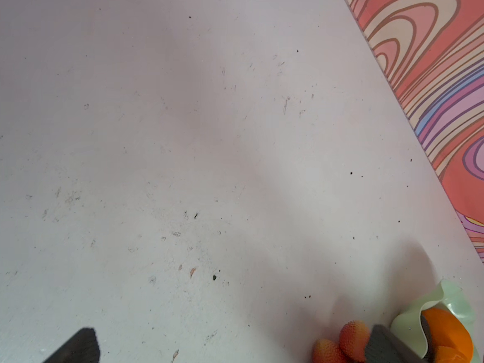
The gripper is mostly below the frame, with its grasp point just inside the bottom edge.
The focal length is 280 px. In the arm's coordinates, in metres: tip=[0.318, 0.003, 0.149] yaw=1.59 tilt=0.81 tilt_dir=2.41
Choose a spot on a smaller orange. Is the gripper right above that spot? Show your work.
Smaller orange: at (451, 362)
Going straight down, the gripper lands at: (117, 275)
Gap right in the image ≈ 0.396 m
Gap up in the image ≈ -0.137 m
Image right, in the arm's axes = (cos(yaw), sin(yaw)) = (cos(1.59), sin(1.59)) = (-0.019, 1.000)
Image up, in the arm's axes = (-sin(yaw), cos(yaw)) = (-1.000, -0.019)
Move = gap right * image right + gap up * image up = 0.396 * (-0.019, 1.000) + (-0.137) * (-1.000, -0.019) = (0.129, 0.399) m
Goal = tip + move = (0.318, 0.003) + (0.129, 0.399) = (0.447, 0.402) m
Length of the move = sqrt(0.129^2 + 0.399^2) = 0.419 m
Lined up (within 0.02 m)? 0.419 >= 0.02, so no
